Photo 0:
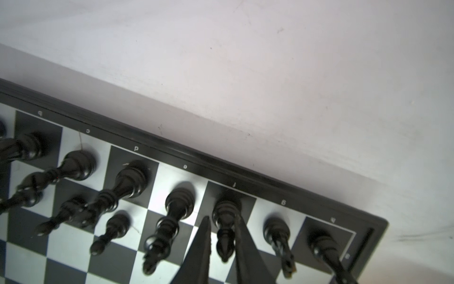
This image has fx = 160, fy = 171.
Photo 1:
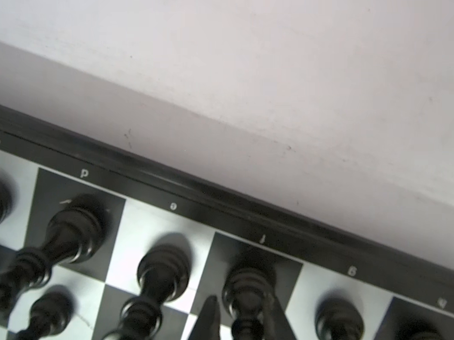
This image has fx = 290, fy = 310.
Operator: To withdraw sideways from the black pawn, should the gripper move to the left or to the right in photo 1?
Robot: right
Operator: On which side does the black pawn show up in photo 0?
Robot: left
